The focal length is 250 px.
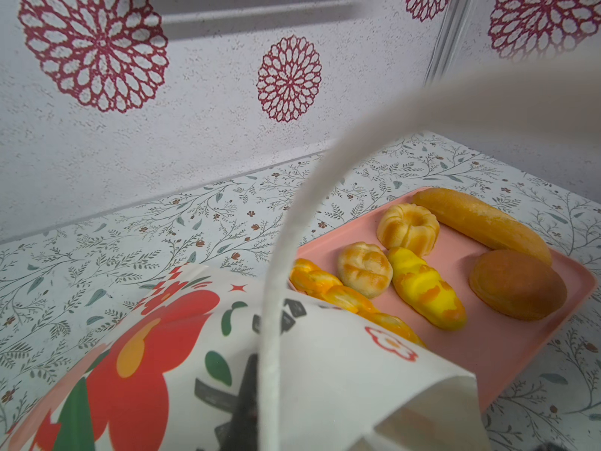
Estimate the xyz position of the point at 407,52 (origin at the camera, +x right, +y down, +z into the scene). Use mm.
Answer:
(276, -428, 713)

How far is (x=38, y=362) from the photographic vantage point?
28.0 cm

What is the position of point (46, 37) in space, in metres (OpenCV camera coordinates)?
(-0.394, -0.275, 0.338)

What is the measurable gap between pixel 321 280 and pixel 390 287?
10.8 cm

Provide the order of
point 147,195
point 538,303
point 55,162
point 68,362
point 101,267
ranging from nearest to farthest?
point 68,362 < point 538,303 < point 101,267 < point 55,162 < point 147,195

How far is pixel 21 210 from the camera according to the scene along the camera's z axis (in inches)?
16.99

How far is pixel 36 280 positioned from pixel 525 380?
68.4 centimetres

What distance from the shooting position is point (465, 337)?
1.144 ft

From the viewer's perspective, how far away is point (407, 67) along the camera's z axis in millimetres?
742

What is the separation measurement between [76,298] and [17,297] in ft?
0.323

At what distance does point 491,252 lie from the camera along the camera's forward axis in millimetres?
408

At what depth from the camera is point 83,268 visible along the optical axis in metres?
0.383

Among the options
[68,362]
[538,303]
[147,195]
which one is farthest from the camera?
[147,195]

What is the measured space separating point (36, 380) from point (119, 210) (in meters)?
0.337

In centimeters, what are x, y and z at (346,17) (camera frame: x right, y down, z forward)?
(9.6, -43.1, 57.5)

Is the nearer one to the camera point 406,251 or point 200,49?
point 406,251

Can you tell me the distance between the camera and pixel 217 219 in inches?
19.22

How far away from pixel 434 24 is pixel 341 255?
2.235 feet

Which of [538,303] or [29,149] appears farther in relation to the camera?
[29,149]

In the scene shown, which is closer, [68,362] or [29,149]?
[68,362]

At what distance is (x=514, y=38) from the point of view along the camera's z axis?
0.650 metres

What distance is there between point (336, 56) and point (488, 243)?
0.486 m

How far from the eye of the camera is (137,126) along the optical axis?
1.536ft
